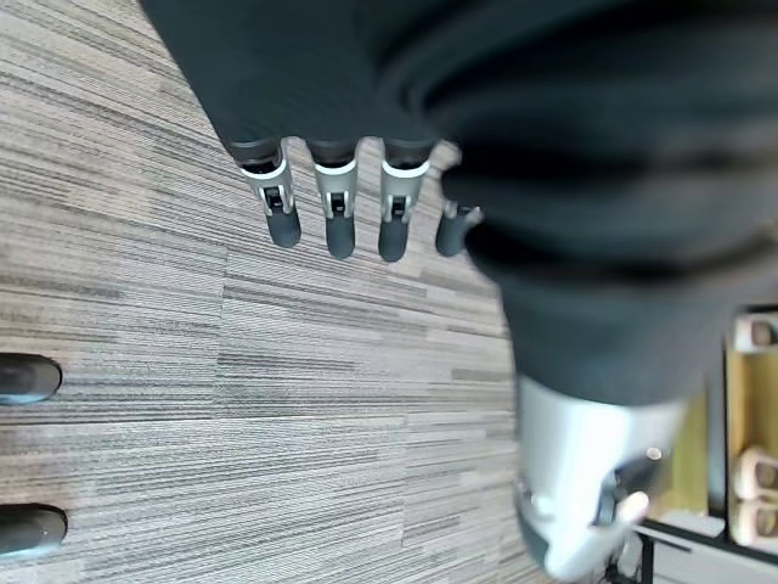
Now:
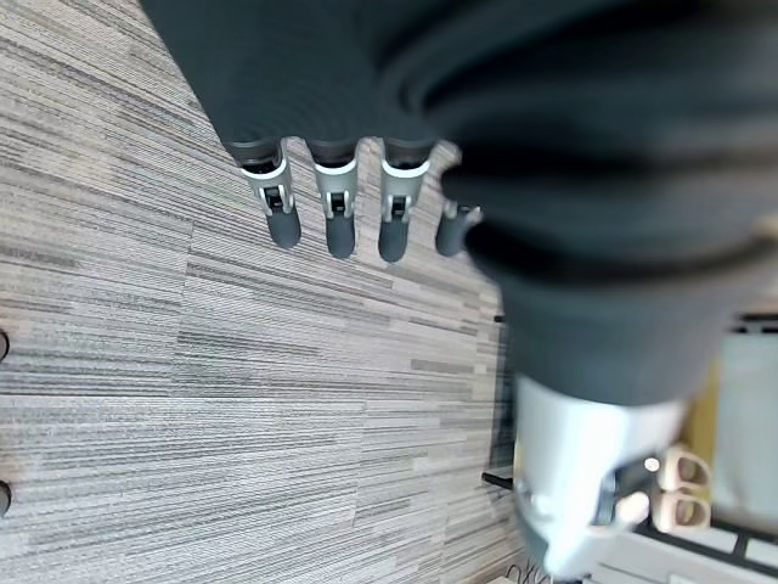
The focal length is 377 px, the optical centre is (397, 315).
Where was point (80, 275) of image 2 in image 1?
[125, 305]
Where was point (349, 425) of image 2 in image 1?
[391, 440]
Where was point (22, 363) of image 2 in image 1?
[74, 392]
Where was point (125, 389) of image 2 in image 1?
[171, 413]
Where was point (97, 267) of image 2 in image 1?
[140, 296]
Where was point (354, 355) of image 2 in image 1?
[391, 369]
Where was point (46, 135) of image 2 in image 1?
[88, 175]
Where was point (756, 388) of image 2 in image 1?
out of view
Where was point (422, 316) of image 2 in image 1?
[459, 325]
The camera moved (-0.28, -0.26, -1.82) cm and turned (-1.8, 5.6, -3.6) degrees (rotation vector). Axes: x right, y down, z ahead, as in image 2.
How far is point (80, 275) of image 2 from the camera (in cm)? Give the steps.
In image 1: (125, 305)
Lens distortion: small
Corrected for the turn = (125, 305) rotated by (1.8, -5.6, 3.6) degrees = (66, 272)
Disparity in x = 66 - 80 = -14 px
Pixels from centre = 66 - 397 = -331 px
Depth = (focal length · move right - pixels from centre · move ahead) / disparity = (377 · (-0.28) - (-331) · (-1.82)) / (-14) = (-105.56 - 602.42) / (-14) = -707.98 / (-14) = 50.6 cm
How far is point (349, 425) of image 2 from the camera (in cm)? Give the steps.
In image 1: (391, 440)
Lens distortion: small
Corrected for the turn = (391, 440) rotated by (1.8, -5.6, 3.6) degrees = (347, 426)
Disparity in x = 347 - 349 = -2 px, too small to triangulate
Depth by eye ≈ 87.6 cm
